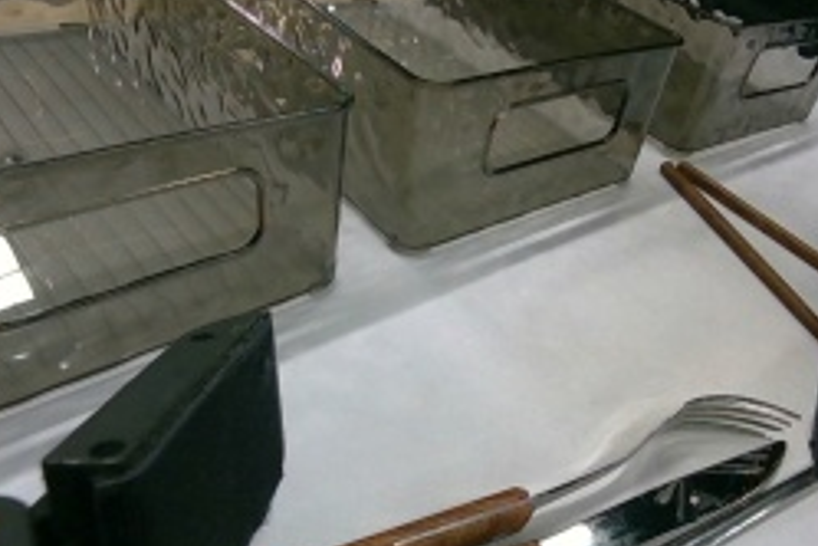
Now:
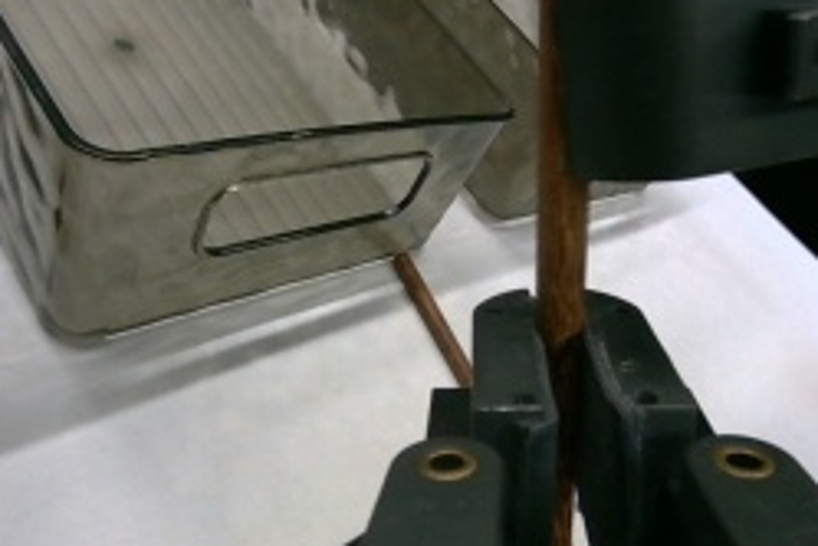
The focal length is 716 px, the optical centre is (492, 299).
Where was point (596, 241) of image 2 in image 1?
[774, 160]
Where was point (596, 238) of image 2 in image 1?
[774, 158]
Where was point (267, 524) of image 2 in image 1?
[573, 347]
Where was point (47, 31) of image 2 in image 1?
hidden
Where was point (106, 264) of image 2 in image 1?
[433, 180]
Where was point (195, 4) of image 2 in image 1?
[417, 59]
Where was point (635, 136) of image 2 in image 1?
moved
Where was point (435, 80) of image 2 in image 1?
[613, 42]
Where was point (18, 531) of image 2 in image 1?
[416, 352]
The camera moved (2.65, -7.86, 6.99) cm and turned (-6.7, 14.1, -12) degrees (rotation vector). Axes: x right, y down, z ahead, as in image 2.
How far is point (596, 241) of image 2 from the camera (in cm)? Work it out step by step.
Same point in image 1: (774, 160)
Lens distortion: small
Corrected for the turn = (774, 160) rotated by (6.7, -14.1, 12) degrees = (620, 125)
Parallax in y = 125 - 241 = -116 px
Pixels from centre = 125 - 299 = -174 px
Depth = (focal length * move down - pixels from centre * move ahead) / parallax = (716 * (-7.86) - (-174) * 6.99) / (-116) = (-5627.76 - (-1216.26)) / (-116) = -4411.5 / (-116) = 38.0 cm
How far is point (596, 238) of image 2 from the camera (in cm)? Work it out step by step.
Same point in image 1: (774, 158)
Lens distortion: small
Corrected for the turn = (774, 158) rotated by (6.7, -14.1, 12) degrees = (620, 124)
Parallax in y = 124 - 238 = -114 px
Pixels from centre = 124 - 299 = -175 px
Depth = (focal length * move down - pixels from centre * move ahead) / parallax = (716 * (-7.86) - (-175) * 6.99) / (-114) = (-5627.76 - (-1223.25)) / (-114) = -4404.51 / (-114) = 38.6 cm
